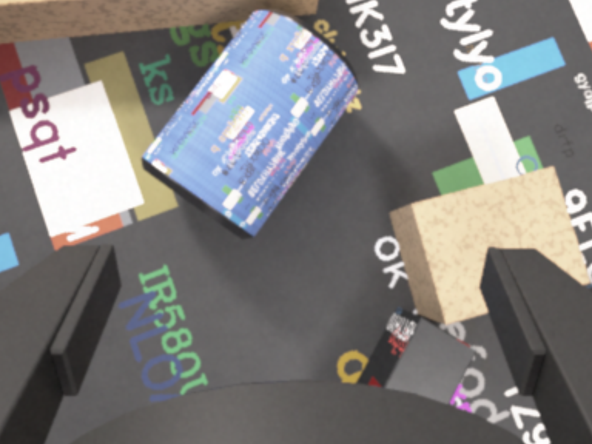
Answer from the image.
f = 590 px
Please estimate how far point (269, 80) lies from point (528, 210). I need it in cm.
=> approx. 15.0 cm
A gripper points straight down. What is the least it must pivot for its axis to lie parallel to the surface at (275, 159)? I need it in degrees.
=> approx. 48°
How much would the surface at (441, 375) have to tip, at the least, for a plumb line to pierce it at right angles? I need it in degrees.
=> approx. 0°
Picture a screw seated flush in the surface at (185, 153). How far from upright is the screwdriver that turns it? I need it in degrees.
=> approx. 20°
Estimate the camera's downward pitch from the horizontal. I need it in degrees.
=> approx. 86°
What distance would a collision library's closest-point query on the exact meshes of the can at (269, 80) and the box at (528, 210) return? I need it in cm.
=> approx. 5.8 cm
